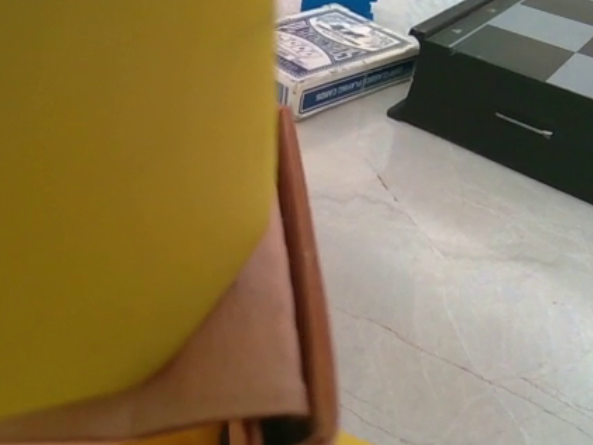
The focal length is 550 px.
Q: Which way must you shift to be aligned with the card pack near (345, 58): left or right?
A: right
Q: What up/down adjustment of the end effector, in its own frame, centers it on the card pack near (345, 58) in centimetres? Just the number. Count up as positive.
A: 3.0
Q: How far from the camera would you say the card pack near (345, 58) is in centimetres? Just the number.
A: 26.3
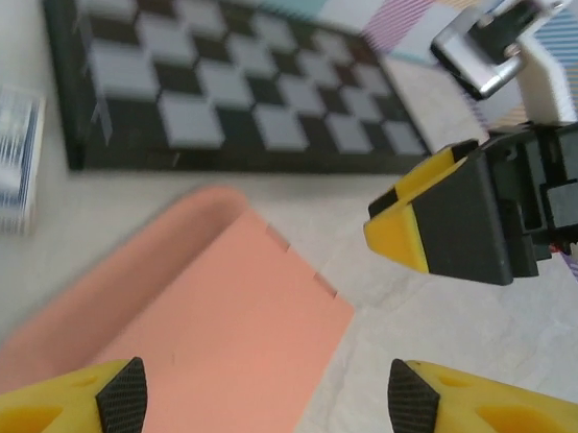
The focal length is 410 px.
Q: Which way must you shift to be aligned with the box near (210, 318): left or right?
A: left
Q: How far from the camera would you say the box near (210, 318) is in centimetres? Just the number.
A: 22.2
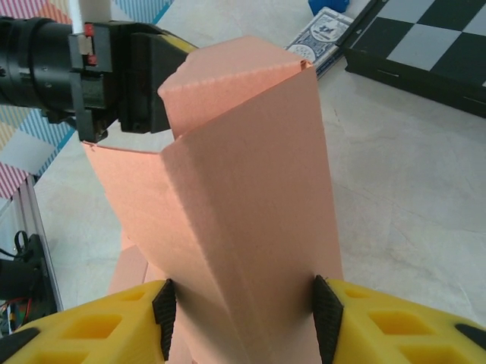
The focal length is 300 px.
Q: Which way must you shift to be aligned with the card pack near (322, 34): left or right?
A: right
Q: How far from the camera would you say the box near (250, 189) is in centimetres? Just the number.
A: 7.0
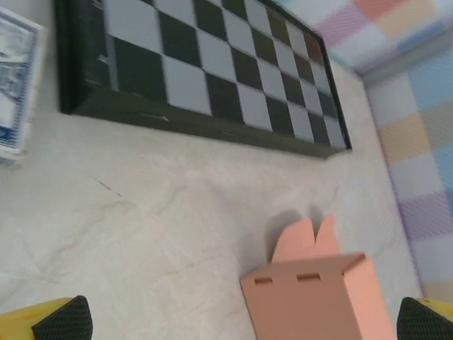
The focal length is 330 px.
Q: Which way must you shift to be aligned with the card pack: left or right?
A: left
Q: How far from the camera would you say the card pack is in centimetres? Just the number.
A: 17.6
